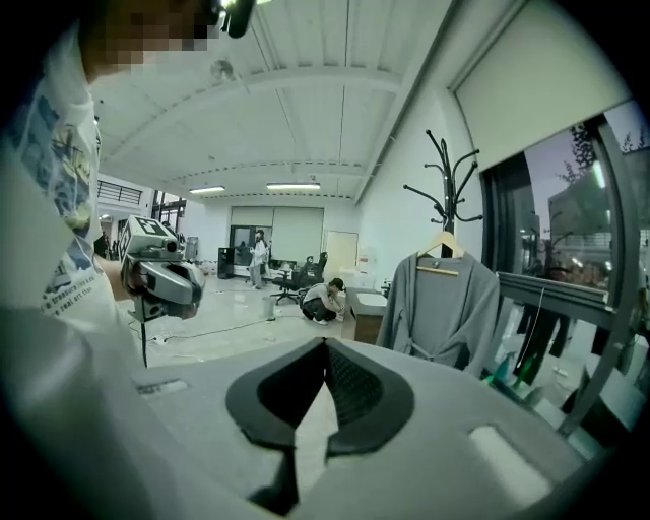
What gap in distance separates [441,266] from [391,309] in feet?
0.995

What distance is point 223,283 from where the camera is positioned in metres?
3.795

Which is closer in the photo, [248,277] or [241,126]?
[241,126]

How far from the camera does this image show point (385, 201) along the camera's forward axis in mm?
2090

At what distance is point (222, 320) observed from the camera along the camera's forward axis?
1.966m

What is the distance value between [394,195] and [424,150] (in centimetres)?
74.3

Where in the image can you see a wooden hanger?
(443, 249)

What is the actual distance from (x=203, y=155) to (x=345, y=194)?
3.604 metres

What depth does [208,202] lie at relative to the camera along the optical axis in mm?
4414

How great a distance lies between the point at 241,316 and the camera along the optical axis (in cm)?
220.7

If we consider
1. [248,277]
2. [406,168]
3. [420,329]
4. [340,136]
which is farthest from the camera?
[248,277]

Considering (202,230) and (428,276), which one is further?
(202,230)

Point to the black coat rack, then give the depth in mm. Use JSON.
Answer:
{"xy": [448, 203], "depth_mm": 512}

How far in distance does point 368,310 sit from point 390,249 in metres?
0.995

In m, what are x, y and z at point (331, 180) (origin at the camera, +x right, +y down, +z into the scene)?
(0.122, -1.866, 3.385)

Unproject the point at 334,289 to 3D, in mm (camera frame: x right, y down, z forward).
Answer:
(128, 484, 2363)

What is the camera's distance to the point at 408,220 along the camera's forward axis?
4.523 feet

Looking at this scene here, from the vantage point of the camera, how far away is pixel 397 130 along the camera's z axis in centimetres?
151.5

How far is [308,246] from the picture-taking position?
454.9 cm
